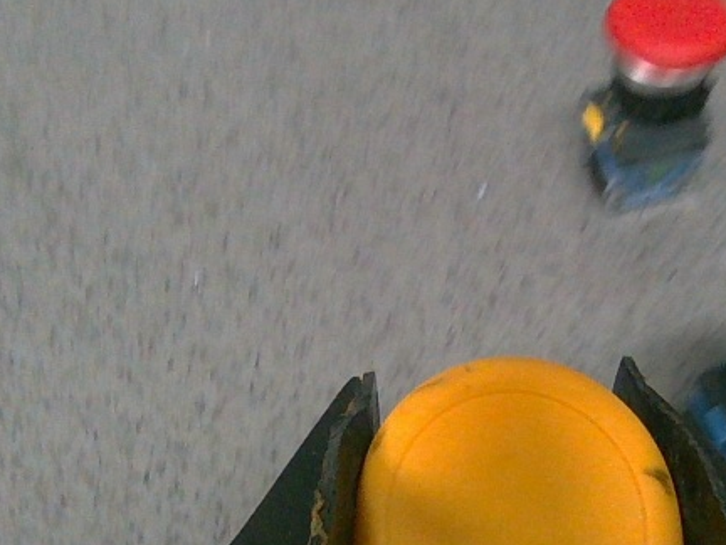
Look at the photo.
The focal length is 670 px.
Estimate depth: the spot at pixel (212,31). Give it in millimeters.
336 mm
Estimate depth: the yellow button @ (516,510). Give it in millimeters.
76 mm
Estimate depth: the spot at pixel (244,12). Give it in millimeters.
340 mm
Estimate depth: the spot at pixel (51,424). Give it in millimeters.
237 mm
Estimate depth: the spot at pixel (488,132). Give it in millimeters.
270 mm
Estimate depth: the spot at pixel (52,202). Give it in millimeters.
293 mm
